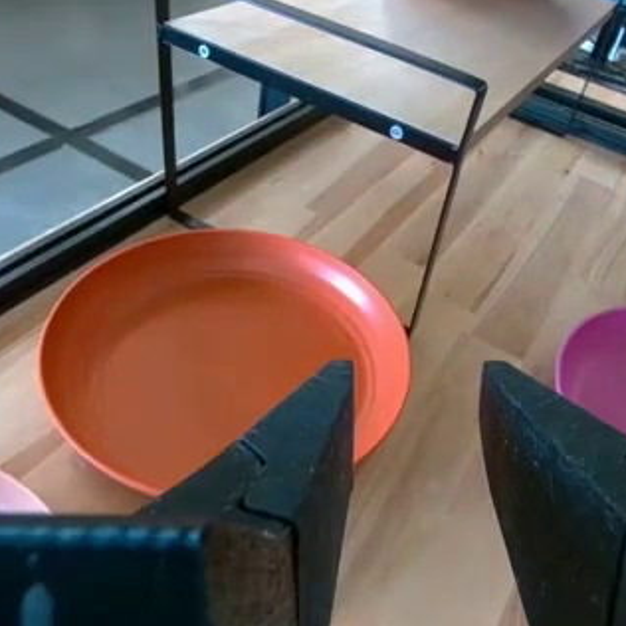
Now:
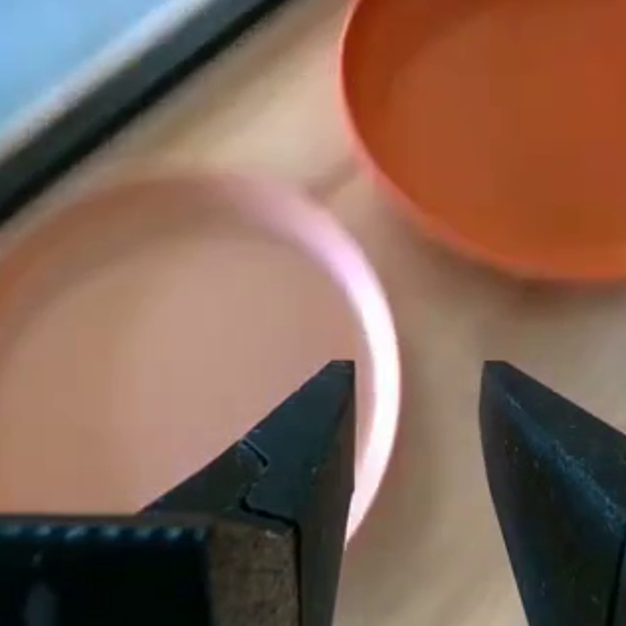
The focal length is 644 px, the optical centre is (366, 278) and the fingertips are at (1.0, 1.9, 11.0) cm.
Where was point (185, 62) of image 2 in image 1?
out of view
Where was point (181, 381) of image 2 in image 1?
out of view
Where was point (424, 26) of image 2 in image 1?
[114, 327]
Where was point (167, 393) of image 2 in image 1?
out of view
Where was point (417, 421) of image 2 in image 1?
out of view
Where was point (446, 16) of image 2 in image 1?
[132, 318]
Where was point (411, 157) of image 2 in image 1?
[104, 428]
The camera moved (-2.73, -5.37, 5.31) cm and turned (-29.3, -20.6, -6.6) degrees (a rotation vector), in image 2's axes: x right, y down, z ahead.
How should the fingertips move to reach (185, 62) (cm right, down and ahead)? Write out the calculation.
In image 1: out of view, so can't triangulate
Estimated depth ≈ 30.7 cm
Right of the camera = (x − centre x) × depth / focal length = (185 − 366) × 30.7 / 644 = -8.6 cm
Down from the camera = (y − centre y) × depth / focal length = (62 − 278) × 30.7 / 644 = -10.3 cm
Offset = (right, down, depth) − fingertips = (-8.6, -10.3, 30.7) − (1.0, 1.9, 11.0) = (-9.6, -12.2, 19.7) cm
Between the fingers? no
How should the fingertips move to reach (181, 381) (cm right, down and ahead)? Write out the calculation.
In image 1: out of view, so can't triangulate
Estimated depth ≈ 26.5 cm
Right of the camera = (x − centre x) × depth / focal length = (181 − 366) × 26.5 / 644 = -7.6 cm
Down from the camera = (y − centre y) × depth / focal length = (381 − 278) × 26.5 / 644 = 4.2 cm
Offset = (right, down, depth) − fingertips = (-7.6, 4.2, 26.5) − (1.0, 1.9, 11.0) = (-8.6, 2.3, 15.5) cm
Between the fingers? no
